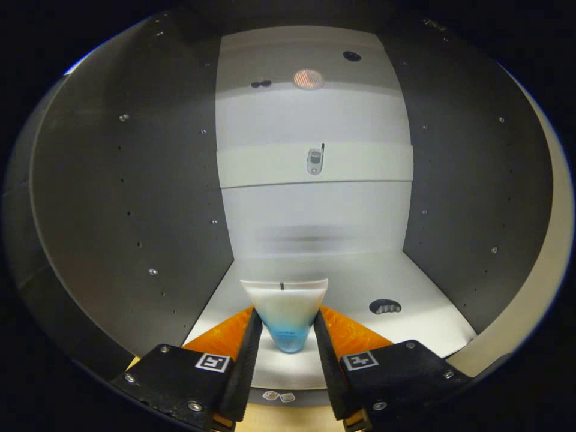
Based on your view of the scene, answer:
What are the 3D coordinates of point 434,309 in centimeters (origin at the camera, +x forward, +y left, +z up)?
(18.0, -19.8, -14.3)

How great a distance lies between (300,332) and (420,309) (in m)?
0.187

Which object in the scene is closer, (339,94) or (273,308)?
(273,308)

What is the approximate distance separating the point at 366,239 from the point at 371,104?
283 millimetres

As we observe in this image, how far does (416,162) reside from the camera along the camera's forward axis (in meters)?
0.280

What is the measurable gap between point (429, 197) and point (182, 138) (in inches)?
14.45

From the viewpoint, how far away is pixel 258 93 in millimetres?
277

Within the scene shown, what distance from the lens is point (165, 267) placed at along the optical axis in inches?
6.66

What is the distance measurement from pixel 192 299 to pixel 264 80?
409mm

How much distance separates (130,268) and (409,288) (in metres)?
0.344

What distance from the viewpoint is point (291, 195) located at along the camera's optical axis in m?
0.324

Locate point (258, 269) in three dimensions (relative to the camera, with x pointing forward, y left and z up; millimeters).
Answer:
(331, 51, -108)

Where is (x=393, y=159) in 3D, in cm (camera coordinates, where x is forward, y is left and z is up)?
(29.1, -18.1, 11.4)

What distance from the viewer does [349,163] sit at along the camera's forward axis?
30.1 centimetres

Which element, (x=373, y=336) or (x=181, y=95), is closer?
(x=373, y=336)

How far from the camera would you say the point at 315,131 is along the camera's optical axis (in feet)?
0.954

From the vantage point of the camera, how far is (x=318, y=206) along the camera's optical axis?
1.072 ft

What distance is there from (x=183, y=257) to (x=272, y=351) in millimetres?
161

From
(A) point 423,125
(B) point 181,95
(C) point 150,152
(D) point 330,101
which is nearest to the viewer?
(C) point 150,152

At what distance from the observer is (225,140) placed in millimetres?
302

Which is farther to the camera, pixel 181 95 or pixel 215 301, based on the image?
pixel 215 301

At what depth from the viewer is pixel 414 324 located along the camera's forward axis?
0.168 m

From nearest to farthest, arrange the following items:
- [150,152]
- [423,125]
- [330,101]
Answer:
1. [150,152]
2. [423,125]
3. [330,101]
